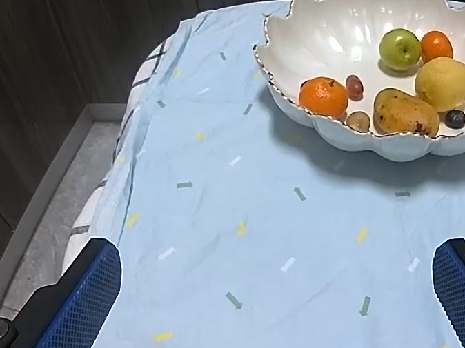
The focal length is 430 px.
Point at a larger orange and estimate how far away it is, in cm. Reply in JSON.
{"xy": [323, 98], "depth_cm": 39.7}
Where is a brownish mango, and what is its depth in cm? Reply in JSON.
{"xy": [404, 114], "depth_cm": 37.3}
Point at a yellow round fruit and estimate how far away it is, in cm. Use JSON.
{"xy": [442, 84], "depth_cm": 39.1}
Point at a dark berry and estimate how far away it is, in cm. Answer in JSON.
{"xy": [454, 118], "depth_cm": 39.8}
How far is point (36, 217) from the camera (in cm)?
89.0
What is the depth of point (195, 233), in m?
0.336
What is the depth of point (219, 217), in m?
0.348
